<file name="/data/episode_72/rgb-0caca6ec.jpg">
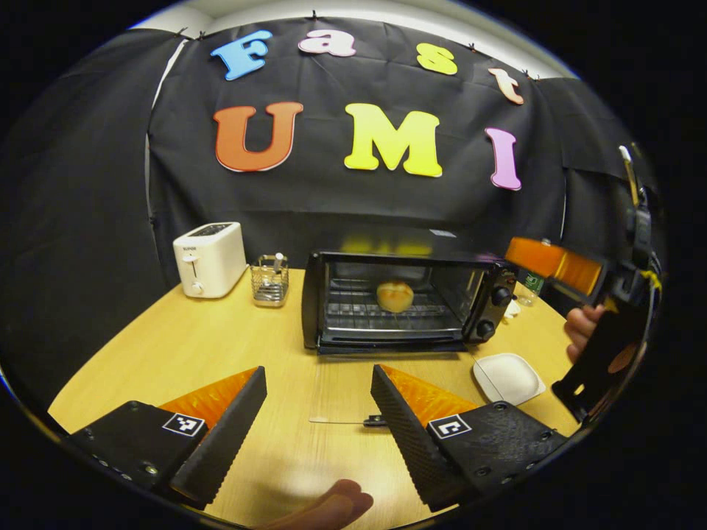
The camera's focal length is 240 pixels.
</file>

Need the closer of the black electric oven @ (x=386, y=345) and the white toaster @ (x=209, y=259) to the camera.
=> black electric oven
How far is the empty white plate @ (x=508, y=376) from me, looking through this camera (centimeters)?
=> 29.1
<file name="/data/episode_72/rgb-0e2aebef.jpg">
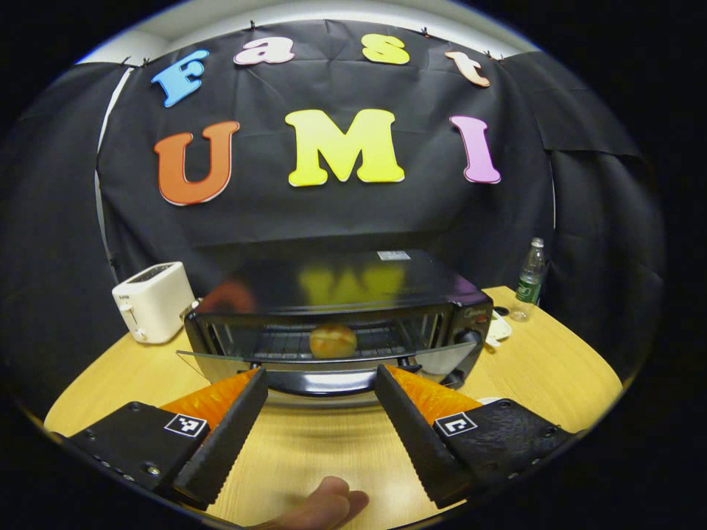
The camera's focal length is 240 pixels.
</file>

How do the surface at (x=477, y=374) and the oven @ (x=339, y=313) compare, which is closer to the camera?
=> oven @ (x=339, y=313)
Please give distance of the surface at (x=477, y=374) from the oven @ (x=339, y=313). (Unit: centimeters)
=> 29.3
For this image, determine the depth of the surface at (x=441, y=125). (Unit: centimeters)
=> 59.3
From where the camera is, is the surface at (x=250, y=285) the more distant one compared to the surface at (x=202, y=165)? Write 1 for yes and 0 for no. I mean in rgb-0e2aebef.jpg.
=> 0
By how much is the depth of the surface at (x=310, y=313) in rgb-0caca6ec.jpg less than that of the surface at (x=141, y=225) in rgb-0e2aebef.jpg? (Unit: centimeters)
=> 19.1
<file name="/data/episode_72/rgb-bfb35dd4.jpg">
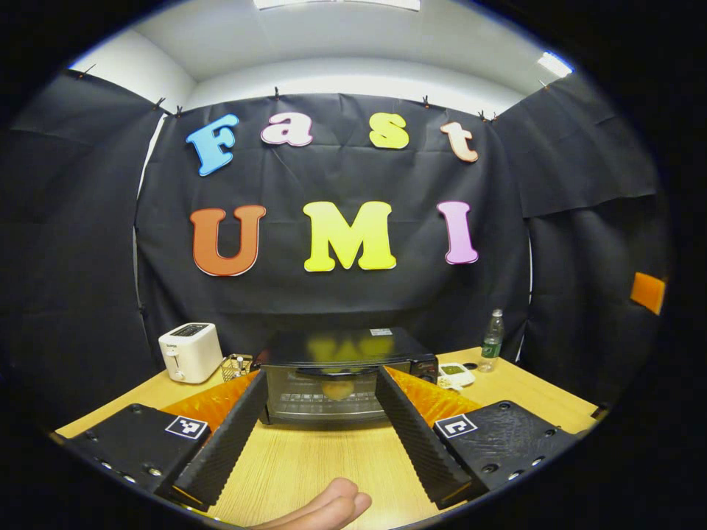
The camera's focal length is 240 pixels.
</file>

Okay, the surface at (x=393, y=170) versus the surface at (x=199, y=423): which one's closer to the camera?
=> surface at (x=199, y=423)
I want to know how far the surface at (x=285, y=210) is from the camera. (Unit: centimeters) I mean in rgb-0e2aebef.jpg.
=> 59.6
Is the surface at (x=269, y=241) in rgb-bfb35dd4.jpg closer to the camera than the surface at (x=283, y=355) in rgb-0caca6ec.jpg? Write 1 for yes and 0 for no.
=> 0
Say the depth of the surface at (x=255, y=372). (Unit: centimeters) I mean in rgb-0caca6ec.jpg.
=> 12.2
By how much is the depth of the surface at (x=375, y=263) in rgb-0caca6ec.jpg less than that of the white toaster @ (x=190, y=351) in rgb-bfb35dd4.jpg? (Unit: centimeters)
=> 14.0
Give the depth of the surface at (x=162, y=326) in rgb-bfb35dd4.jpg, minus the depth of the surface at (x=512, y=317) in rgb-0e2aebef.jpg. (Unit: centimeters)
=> 23.9
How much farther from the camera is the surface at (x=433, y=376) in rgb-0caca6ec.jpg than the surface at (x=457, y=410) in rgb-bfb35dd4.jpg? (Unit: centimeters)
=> 23.4
